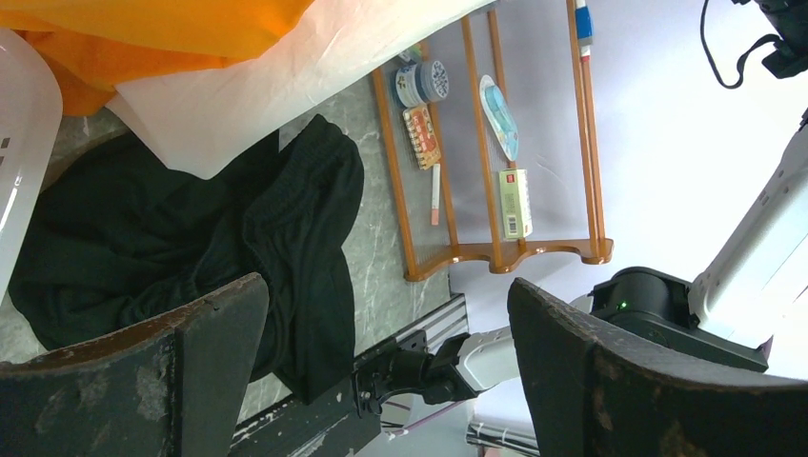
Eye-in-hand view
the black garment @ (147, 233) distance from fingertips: 27.7 cm
